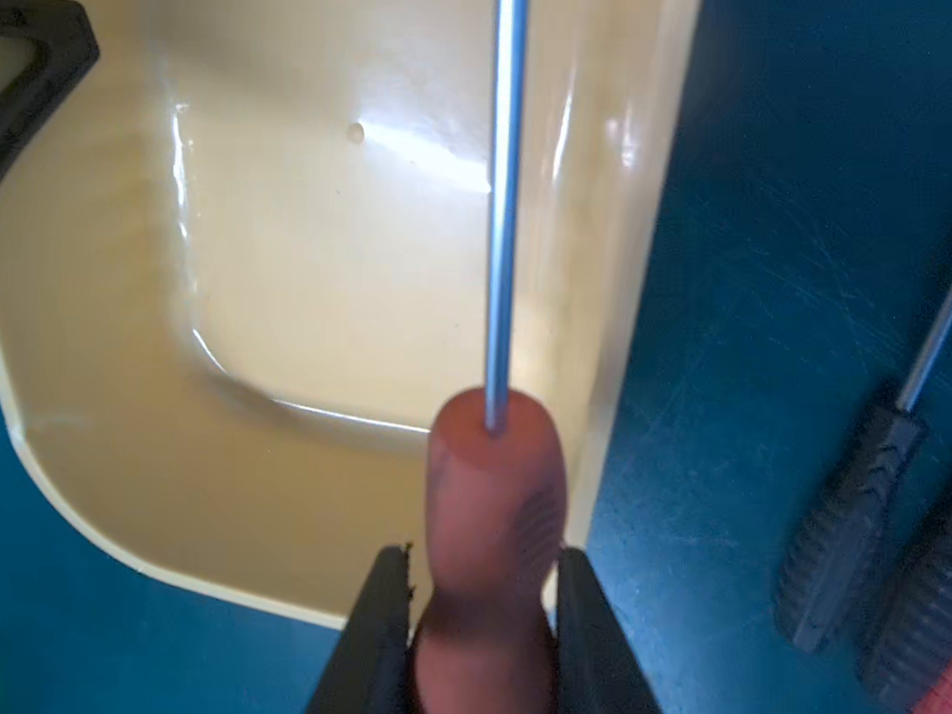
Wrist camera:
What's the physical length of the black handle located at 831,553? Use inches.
around 2.9 in
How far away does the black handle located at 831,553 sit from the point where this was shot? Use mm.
around 177 mm
